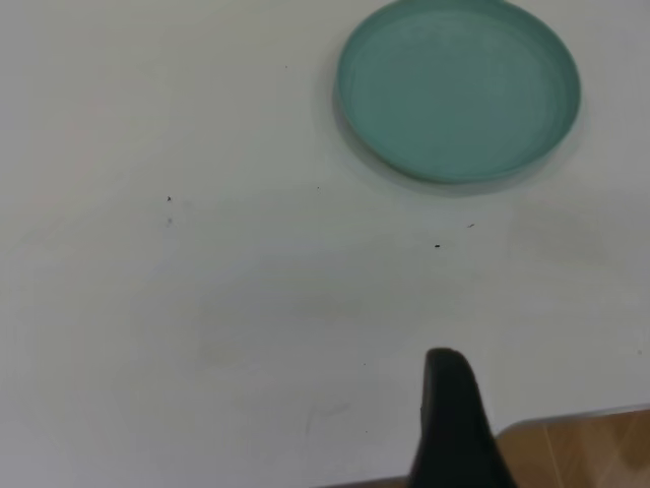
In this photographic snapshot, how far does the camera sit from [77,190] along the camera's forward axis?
1.625 ft

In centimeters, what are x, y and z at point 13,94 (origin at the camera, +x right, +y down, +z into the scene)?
(-27.2, -13.5, 53.7)

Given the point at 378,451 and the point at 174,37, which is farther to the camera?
the point at 174,37

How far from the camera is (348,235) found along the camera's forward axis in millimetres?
476

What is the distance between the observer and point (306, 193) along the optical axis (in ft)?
1.614

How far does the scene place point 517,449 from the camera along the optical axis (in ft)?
1.341

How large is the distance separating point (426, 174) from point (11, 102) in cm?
35.5

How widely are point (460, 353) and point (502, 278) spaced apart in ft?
0.220

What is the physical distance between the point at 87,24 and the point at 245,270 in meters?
0.289

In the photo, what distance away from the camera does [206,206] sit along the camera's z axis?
0.488 m

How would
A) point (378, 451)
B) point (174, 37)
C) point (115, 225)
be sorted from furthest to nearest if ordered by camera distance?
point (174, 37) → point (115, 225) → point (378, 451)

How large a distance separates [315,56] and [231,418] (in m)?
0.318

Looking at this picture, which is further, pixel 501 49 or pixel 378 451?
pixel 501 49

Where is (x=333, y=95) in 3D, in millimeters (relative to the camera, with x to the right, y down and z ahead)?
(1, -134, 533)

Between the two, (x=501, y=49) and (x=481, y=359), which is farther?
(x=501, y=49)

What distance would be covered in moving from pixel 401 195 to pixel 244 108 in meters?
0.155

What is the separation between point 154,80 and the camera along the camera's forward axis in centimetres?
54.1

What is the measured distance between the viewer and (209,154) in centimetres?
50.9

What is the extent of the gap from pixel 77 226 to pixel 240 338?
15.8 centimetres

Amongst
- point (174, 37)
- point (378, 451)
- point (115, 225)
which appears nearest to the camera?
point (378, 451)

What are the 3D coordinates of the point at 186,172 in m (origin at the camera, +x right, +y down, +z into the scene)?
(-0.117, -0.064, 0.502)

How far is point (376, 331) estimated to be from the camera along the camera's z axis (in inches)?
17.43

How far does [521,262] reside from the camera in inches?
18.27
